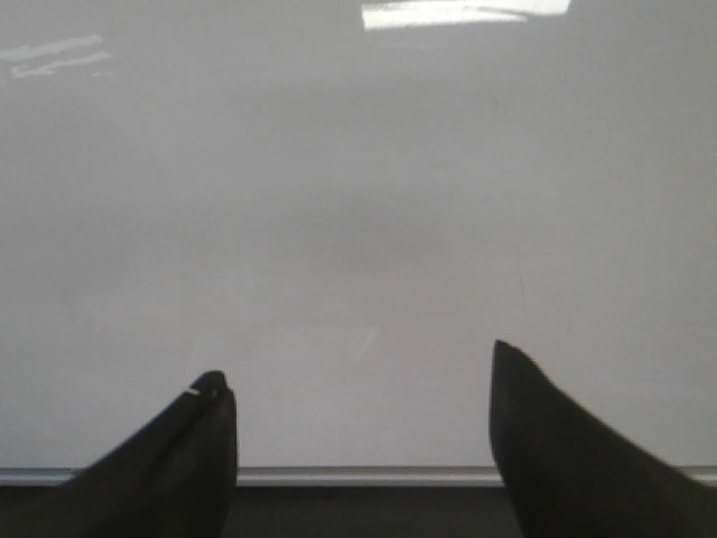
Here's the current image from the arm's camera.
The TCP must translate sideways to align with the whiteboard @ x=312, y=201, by 1.3 inches left.
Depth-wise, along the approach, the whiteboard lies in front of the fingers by 9.5 inches.
